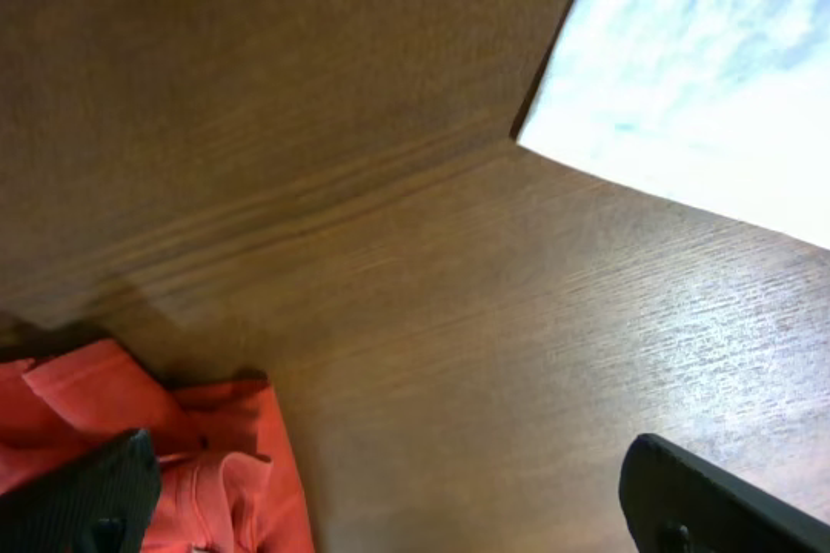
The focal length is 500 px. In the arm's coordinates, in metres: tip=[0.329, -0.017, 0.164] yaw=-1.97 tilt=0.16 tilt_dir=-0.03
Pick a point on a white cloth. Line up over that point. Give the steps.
White cloth: at (709, 102)
Going straight down, the gripper lands at: (409, 249)
Error right in the picture ≈ 0.138 m
Error up in the picture ≈ 0.074 m
Picture right, in the arm's axes = (cos(yaw), sin(yaw)) = (cos(-1.97), sin(-1.97)) = (-0.389, -0.921)
Picture up, in the arm's axes = (-sin(yaw), cos(yaw)) = (0.921, -0.389)
Move = error right · picture right + error up · picture up = 0.138 · (-0.389, -0.921) + 0.074 · (0.921, -0.389) = (0.014, -0.156) m
New position = tip + move = (0.329, -0.017) + (0.014, -0.156) = (0.343, -0.173) m
Length of the move = √(0.014² + (-0.156)²) = 0.157 m
Already lined up (within 0.02 m)? 0.157 ≥ 0.02, so no
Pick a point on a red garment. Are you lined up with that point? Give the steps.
Red garment: at (22, 413)
Going straight down, the gripper lands at: (409, 249)
Error right in the picture ≈ -0.213 m
Error up in the picture ≈ -0.093 m
Picture right, in the arm's axes = (cos(yaw), sin(yaw)) = (cos(-1.97), sin(-1.97)) = (-0.389, -0.921)
Picture up, in the arm's axes = (-sin(yaw), cos(yaw)) = (0.921, -0.389)
Move = error right · picture right + error up · picture up = -0.213 · (-0.389, -0.921) + (-0.093) · (0.921, -0.389) = (-0.003, 0.232) m
New position = tip + move = (0.329, -0.017) + (-0.003, 0.232) = (0.326, 0.215) m
Length of the move = √((-0.003)² + 0.232²) = 0.232 m
Lined up (within 0.02 m)? 0.232 ≥ 0.02, so no
